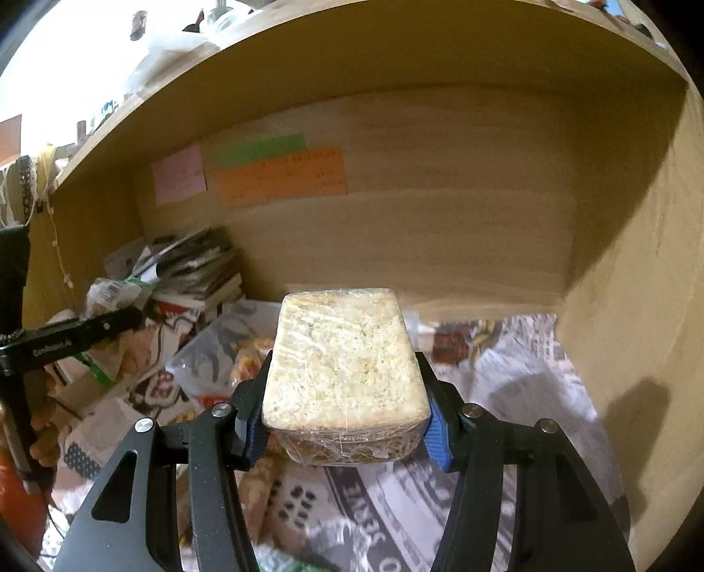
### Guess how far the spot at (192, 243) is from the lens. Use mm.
About 380 millimetres.

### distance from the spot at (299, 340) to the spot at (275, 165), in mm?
Estimated: 311 millimetres.

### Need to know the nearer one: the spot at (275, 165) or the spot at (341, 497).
The spot at (341, 497) sits closer.

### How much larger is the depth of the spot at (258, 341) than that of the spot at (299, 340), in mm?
That's about 256 millimetres.

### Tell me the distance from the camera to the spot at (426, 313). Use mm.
Maybe 385 millimetres.

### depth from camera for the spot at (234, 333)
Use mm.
The spot at (234, 333) sits about 369 millimetres away.

